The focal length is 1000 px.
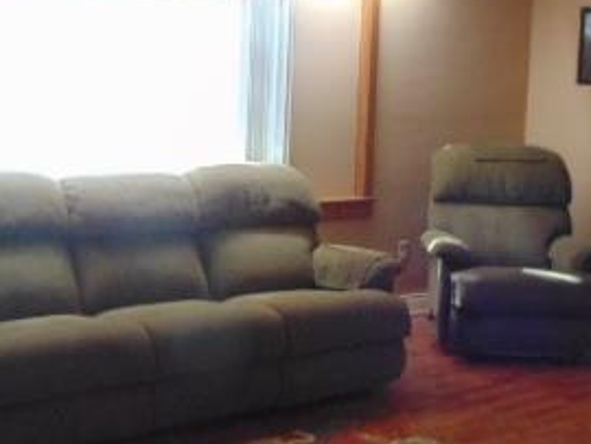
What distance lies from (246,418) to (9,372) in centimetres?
108

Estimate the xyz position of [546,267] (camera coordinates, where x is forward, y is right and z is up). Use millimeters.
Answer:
(5278, 1336, -245)

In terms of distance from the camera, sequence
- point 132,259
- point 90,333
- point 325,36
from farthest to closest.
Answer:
point 325,36, point 132,259, point 90,333

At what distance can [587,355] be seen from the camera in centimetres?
510

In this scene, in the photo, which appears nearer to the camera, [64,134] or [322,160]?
[64,134]

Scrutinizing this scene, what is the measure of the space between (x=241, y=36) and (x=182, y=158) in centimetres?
71

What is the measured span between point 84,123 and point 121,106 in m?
0.22

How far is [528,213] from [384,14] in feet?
4.57

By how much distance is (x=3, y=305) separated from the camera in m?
3.90

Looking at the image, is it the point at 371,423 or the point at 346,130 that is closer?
the point at 371,423

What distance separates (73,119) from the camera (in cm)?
477

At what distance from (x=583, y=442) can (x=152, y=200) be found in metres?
2.09

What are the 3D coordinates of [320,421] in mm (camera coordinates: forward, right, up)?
(4132, 106, -823)

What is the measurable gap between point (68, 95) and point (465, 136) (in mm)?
2545

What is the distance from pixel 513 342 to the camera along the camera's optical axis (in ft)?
16.4

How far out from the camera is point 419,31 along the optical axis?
5.82 metres

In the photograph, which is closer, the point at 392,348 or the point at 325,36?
the point at 392,348

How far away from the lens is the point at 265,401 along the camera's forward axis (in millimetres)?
4081

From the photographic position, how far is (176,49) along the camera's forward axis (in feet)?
16.7

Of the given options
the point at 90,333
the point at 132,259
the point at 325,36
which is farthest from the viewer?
the point at 325,36

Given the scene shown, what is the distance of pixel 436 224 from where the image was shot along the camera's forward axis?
18.4 feet

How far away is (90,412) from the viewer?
364 cm

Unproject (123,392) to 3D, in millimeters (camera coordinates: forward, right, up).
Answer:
(3716, -632, -630)
